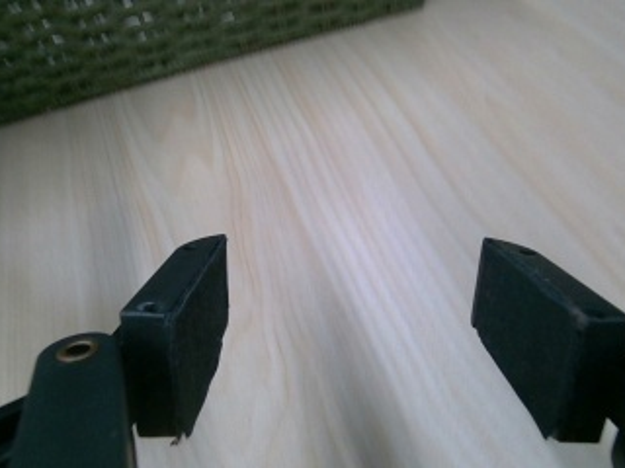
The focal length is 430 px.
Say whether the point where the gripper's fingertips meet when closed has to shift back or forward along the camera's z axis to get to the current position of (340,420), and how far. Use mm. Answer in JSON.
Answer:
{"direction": "forward", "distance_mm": 43}

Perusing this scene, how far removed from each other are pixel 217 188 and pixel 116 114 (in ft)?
0.292

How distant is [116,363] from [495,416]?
142mm

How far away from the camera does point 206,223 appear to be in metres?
0.205

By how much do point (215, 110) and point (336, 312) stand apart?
143 mm

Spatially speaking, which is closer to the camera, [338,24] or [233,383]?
[233,383]

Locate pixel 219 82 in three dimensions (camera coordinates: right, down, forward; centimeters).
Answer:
(-5.7, -9.3, 25.9)

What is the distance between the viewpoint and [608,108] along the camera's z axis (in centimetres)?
23.5

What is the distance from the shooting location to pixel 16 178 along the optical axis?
22.6 cm

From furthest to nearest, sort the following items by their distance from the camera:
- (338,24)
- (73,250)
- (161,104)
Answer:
(338,24) > (161,104) > (73,250)

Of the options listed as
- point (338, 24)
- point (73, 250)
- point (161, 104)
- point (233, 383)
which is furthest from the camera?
point (338, 24)

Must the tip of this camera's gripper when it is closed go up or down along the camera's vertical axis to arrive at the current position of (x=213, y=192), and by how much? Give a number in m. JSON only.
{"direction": "up", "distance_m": 0.030}

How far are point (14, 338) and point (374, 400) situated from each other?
0.152m

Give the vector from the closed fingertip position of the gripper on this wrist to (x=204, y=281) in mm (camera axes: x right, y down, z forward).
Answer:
(-28, 0, -33)

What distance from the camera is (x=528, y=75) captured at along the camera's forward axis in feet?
0.826

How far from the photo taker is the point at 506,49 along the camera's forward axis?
26.5 centimetres

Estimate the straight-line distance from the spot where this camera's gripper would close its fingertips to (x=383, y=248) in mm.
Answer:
85

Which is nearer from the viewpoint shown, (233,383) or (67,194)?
(233,383)

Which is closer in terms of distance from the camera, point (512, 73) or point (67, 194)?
point (67, 194)

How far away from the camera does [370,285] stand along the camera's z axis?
0.604ft

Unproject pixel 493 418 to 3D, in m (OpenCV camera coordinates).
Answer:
(0.066, 0.067, 0.154)

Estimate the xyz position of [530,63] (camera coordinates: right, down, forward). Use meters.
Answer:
(0.132, -0.104, 0.257)

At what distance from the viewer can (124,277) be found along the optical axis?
0.190 meters

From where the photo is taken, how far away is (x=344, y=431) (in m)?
0.153

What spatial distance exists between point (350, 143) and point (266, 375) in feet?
0.419

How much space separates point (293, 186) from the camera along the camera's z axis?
0.214m

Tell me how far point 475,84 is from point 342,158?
0.318ft
